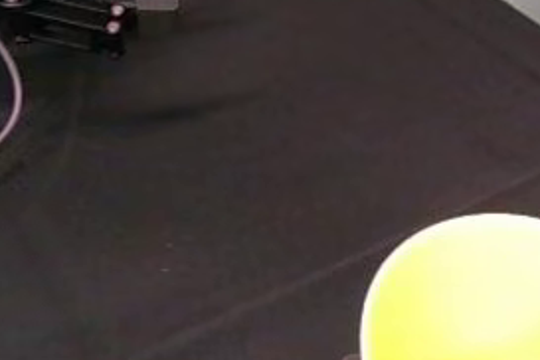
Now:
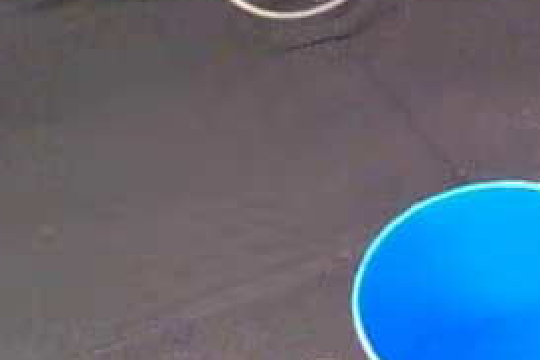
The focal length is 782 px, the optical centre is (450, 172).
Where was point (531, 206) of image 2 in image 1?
out of view
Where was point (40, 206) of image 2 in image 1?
out of view
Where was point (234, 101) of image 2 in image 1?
out of view
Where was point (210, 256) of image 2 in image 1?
out of view
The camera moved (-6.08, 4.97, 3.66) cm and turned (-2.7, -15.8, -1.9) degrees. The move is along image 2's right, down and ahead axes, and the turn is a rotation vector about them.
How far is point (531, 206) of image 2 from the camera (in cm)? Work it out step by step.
In image 1: out of view, so can't triangulate
Depth by eye ≈ 18.8 cm
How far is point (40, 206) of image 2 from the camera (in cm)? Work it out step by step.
In image 1: out of view, so can't triangulate
Depth by eye ≈ 31.5 cm
